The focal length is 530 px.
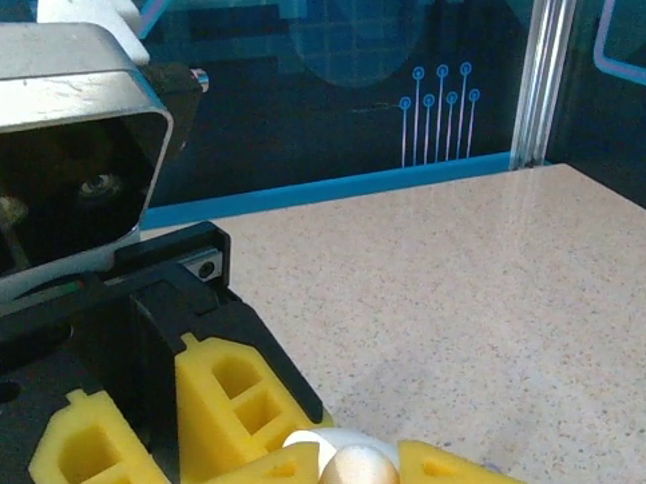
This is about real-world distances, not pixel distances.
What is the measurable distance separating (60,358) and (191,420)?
0.109 ft

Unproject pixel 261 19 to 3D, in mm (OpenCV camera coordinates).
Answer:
(-73, -266, 647)

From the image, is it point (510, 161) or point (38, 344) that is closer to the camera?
point (38, 344)

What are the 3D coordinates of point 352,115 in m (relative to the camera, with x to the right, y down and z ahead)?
(0.042, -0.175, 0.739)

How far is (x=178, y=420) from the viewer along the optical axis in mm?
135

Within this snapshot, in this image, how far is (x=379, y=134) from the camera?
76.5 cm

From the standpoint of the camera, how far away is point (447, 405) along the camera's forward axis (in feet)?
1.261

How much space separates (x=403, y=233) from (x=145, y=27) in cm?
37.6

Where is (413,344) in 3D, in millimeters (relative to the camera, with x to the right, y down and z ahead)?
(79, 89, 446)

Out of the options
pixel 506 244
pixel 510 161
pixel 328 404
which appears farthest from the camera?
pixel 510 161

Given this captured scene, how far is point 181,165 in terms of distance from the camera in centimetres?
70.4

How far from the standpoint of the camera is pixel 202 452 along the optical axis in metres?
0.129

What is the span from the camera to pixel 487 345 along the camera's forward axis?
44.0 cm

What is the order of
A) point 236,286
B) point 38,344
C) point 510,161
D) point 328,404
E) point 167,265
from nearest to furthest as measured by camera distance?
point 38,344 < point 167,265 < point 328,404 < point 236,286 < point 510,161

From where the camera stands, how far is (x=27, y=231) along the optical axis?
4.00 inches

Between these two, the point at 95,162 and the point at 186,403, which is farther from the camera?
the point at 186,403

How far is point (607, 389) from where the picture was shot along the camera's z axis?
38.9cm

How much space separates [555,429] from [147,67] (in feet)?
1.191

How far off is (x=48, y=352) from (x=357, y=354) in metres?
0.334

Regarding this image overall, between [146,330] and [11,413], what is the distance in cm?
3.7

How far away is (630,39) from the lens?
2.089 ft

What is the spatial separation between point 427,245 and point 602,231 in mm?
213

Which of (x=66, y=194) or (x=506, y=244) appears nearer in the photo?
(x=66, y=194)
